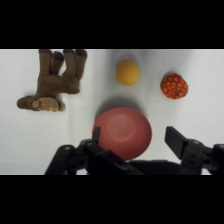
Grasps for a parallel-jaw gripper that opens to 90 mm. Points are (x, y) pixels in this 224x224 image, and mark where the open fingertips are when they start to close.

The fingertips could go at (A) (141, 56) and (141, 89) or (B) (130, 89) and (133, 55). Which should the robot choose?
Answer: B

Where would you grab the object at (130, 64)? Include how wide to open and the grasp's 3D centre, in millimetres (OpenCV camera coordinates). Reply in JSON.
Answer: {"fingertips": [[127, 89], [128, 55]], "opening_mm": 86, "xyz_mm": [42, -111, 332]}

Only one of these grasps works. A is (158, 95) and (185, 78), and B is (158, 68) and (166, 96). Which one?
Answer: A

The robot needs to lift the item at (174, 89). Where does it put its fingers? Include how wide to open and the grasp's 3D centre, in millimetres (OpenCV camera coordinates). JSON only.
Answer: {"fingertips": [[160, 96], [184, 78]], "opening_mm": 78, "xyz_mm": [170, -74, 344]}

